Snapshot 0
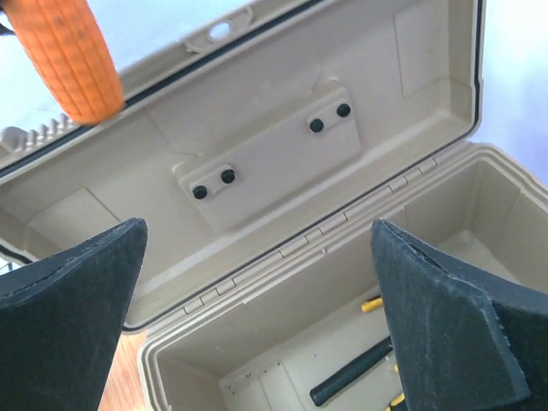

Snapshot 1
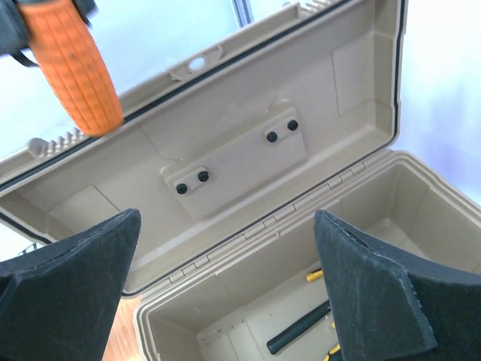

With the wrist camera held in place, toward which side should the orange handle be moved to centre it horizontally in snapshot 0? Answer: Right.
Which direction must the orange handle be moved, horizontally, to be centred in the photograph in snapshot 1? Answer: Right.
